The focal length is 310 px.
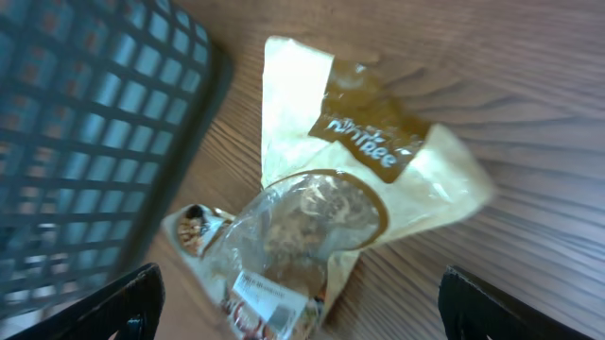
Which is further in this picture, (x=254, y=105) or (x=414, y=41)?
(x=254, y=105)

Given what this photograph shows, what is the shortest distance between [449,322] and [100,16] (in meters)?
0.282

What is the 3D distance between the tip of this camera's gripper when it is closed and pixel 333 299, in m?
0.131

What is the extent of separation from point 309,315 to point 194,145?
0.778 ft

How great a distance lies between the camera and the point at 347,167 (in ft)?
0.593

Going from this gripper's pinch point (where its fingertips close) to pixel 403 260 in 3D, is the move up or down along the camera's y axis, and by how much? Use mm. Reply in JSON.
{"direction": "down", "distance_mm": 29}

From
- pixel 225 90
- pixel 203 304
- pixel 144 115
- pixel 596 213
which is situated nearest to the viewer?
pixel 596 213

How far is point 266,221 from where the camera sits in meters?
0.198

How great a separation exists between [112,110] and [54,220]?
0.118 meters

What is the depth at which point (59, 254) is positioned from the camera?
301 millimetres

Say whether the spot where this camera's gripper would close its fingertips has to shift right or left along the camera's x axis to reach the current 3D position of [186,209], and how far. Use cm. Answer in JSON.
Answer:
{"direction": "left", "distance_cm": 8.5}

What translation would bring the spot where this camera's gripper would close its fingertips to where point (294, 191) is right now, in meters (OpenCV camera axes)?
(-0.003, -0.021, 0.096)

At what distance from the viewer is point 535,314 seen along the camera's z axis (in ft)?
0.208

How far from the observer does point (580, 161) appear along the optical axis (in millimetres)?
168

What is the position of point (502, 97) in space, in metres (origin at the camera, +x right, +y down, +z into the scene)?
(0.130, -0.045, 0.195)

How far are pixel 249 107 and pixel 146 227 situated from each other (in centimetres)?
19.2

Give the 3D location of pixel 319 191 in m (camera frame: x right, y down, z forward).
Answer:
(0.012, 0.014, 0.186)

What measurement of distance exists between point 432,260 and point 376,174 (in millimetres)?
75

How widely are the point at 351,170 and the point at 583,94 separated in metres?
0.138

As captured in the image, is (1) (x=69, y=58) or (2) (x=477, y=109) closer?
(2) (x=477, y=109)

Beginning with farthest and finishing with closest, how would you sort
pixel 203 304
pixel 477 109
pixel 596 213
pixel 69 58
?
pixel 203 304 > pixel 69 58 > pixel 477 109 > pixel 596 213

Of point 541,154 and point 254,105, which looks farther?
point 254,105

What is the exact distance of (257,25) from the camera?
0.341 metres

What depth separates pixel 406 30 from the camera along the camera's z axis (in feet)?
0.786

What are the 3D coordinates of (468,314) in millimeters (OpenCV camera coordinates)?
(44, 38, 79)

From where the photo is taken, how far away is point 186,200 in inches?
14.08

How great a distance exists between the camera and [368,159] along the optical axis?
180 mm
